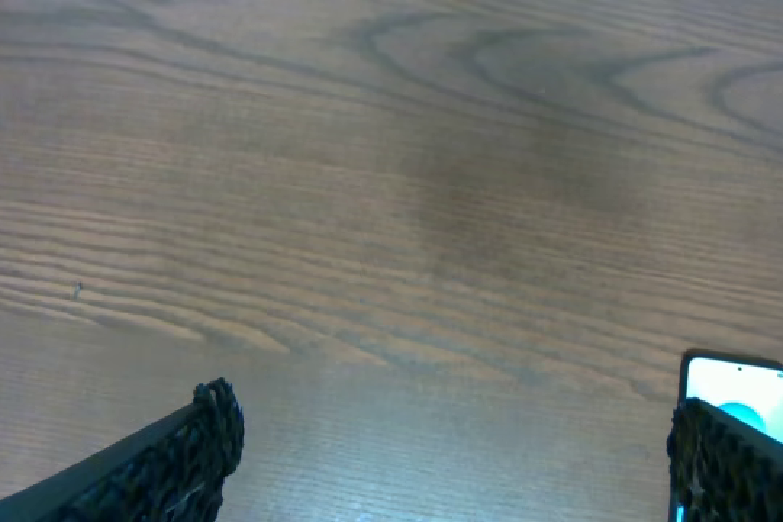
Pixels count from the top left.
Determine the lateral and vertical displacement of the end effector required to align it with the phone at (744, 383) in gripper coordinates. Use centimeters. 20.0 centimeters right, 14.5 centimeters down.
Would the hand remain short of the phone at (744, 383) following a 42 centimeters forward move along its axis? No.
